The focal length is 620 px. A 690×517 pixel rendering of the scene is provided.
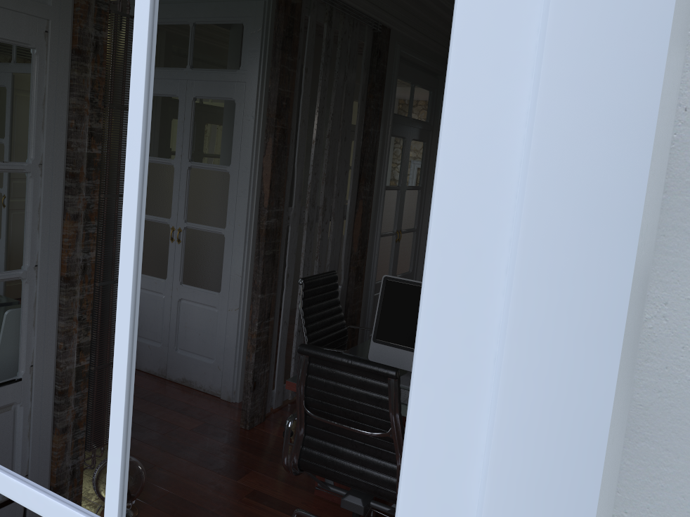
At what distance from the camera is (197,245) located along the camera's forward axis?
14.4ft

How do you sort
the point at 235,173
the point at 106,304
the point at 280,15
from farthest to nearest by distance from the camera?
the point at 235,173, the point at 280,15, the point at 106,304

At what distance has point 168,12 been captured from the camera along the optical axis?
4281 millimetres

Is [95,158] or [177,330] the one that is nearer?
[95,158]

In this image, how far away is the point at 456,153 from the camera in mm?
362

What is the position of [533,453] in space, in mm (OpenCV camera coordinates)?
(102, 106, 345)

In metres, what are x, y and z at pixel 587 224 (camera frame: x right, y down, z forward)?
(0.12, -0.02, 0.32)

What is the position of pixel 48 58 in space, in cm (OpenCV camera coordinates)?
(-117, -79, 241)

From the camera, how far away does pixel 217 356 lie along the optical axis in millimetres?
4379

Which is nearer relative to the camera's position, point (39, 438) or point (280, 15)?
point (39, 438)

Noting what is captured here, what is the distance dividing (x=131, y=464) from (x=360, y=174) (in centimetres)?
275

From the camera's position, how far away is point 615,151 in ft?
1.01

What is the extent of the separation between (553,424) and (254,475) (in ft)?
11.0

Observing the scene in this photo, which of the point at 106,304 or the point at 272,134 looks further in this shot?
the point at 272,134

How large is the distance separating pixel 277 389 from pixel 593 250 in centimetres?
410

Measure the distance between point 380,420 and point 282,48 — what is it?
2253mm

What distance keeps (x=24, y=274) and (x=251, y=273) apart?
184cm

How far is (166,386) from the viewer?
4.50 metres

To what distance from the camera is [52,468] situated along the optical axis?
2.81 metres

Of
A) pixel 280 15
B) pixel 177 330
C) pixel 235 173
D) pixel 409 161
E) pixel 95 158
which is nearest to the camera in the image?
pixel 95 158

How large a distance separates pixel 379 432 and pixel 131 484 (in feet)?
3.99

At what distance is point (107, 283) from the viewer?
112 inches

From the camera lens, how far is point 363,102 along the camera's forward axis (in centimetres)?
468
